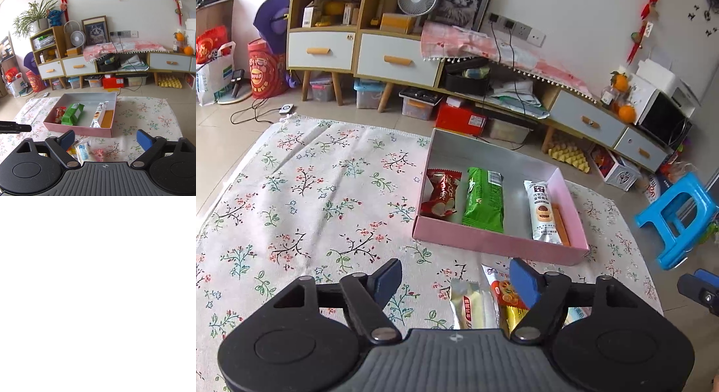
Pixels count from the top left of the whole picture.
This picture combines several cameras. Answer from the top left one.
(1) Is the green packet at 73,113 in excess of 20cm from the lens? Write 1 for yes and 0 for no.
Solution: 1
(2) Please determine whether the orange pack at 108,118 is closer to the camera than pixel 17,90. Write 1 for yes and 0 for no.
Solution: 1
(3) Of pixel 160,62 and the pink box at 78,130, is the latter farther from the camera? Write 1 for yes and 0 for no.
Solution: 0
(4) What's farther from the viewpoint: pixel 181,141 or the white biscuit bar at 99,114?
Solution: The white biscuit bar at 99,114.
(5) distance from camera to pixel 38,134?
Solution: 14.8in.
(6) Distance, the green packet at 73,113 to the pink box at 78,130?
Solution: 2.7in.
